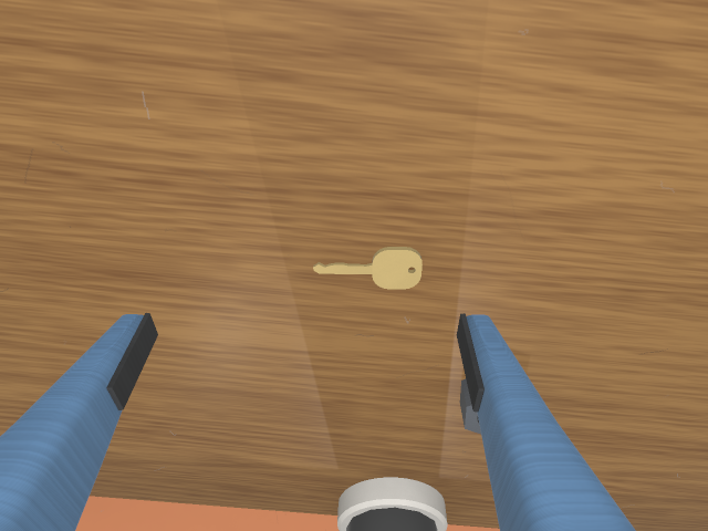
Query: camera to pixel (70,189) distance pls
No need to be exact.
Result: 22cm
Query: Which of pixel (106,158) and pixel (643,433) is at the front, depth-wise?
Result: pixel (106,158)
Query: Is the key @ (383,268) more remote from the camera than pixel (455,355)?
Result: nope
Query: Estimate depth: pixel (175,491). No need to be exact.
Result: 39cm
